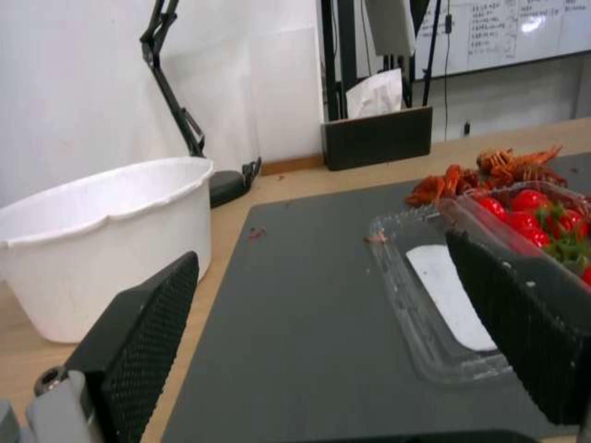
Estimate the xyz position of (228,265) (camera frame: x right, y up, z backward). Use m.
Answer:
(-0.082, -0.036, -0.372)

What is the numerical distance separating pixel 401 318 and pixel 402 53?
121.4 centimetres

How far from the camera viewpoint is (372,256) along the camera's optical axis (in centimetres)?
32.8

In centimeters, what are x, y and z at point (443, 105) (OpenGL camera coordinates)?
(131.7, 81.0, -264.9)

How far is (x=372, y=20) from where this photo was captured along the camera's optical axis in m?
1.457

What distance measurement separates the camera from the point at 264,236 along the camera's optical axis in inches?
16.83

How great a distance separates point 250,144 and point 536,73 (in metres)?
3.038

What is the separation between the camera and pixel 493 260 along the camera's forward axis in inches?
3.61

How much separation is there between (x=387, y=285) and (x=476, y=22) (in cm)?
266.2

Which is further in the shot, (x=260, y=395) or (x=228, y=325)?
(x=228, y=325)

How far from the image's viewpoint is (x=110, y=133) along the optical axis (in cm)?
74.5

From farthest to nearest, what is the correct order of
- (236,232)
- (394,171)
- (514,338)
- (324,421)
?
1. (394,171)
2. (236,232)
3. (324,421)
4. (514,338)

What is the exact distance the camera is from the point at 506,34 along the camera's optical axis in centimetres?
229.3

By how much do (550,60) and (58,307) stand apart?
3.275 meters

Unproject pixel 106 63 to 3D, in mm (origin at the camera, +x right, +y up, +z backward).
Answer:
(-447, 291, -703)

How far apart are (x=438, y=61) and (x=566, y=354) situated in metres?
2.690

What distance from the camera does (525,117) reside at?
2728 millimetres

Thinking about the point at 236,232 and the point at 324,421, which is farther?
the point at 236,232

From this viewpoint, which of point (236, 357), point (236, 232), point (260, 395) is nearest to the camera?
point (260, 395)

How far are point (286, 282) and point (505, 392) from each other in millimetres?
196

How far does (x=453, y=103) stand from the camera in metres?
2.657

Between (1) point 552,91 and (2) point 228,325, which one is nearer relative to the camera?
(2) point 228,325

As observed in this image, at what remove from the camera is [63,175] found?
77.4 cm
